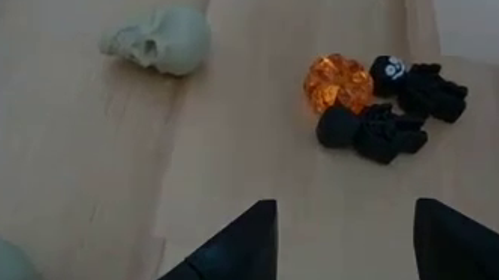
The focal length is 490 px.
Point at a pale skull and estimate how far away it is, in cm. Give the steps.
Pixel: (163, 42)
Opposite edges: (148, 66), (166, 10)
Size in the image = sqrt((166 - 148)^2 + (66 - 10)^2) = 59 px
True size ≈ 1.9 cm
Distance from the camera = focal length * true size / size in the image = 490 * 1.9 / 59 = 15.8 cm
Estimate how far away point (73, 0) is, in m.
0.174
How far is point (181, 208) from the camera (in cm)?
13.9
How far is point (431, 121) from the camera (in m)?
0.176
